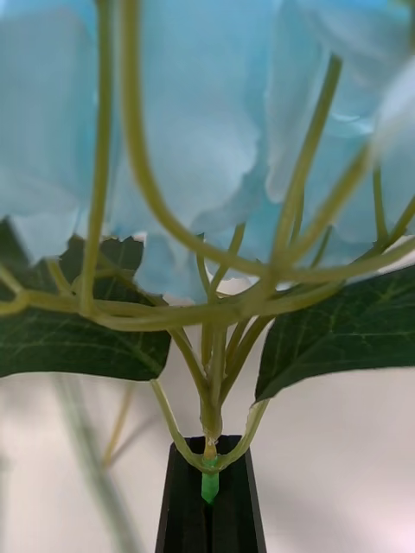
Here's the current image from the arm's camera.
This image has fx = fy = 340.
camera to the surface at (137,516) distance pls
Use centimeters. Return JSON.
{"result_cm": 16.2}
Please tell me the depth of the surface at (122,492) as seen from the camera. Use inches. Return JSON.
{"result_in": 6.6}
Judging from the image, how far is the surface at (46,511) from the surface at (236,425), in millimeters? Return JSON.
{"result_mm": 133}
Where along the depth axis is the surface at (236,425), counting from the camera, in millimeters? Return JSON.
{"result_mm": 143}
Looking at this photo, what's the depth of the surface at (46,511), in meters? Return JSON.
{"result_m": 0.190}
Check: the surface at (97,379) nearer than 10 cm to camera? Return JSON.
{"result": false}
